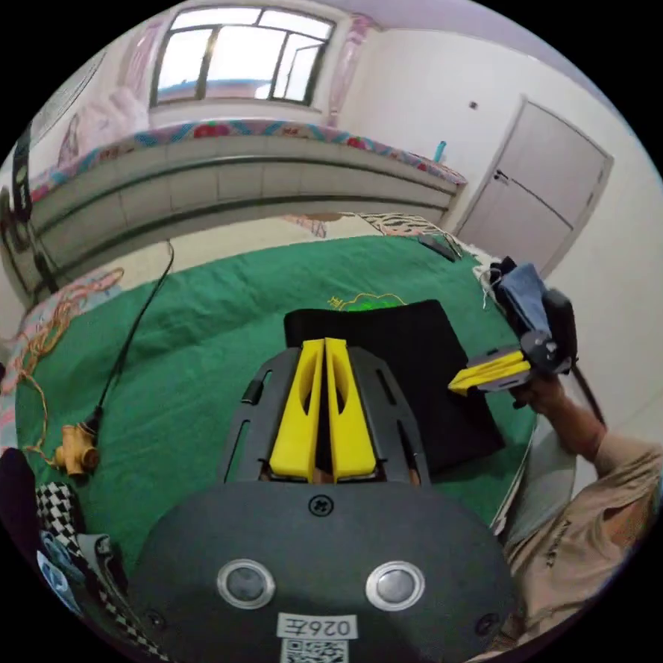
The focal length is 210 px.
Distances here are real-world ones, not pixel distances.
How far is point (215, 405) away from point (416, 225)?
125.3cm

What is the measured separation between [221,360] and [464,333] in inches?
25.56

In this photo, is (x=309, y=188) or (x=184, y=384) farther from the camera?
(x=309, y=188)

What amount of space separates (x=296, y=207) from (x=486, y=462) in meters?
1.513

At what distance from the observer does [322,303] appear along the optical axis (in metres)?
0.494

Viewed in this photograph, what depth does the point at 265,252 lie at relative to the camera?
0.560 metres

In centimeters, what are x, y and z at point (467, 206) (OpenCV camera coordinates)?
(175.1, -162.4, 210.6)

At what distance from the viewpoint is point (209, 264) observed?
1.597 ft

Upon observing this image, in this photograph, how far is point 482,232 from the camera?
2.131m

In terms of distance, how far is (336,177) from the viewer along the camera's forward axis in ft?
3.867

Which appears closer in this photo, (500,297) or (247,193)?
(500,297)

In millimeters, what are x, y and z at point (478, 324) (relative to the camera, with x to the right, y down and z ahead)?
(509, -32, 626)

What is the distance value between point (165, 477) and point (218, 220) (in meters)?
1.202

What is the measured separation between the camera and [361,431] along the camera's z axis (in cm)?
7.1

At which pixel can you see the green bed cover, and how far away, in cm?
[191,353], 35.1 cm

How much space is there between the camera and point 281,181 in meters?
1.020

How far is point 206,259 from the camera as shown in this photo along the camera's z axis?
51.0cm

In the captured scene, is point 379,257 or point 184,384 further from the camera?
point 379,257
